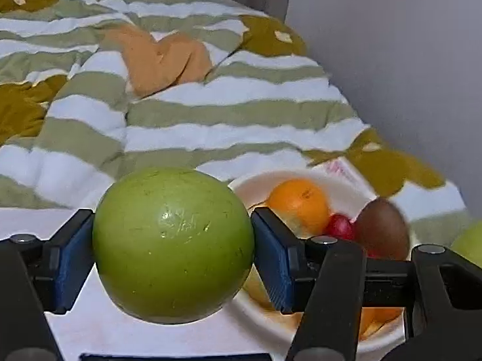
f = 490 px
the green apple at pixel (173,242), width
Answer in centimetres. Tell me briefly.
Answer:
Close to 4.5 cm.
Measure the straight-line distance from the green apple at pixel (173,242) to the bowl at pixel (347,197). Answer in centimetres. Tell me briefly.
Answer:
roughly 37.5 cm
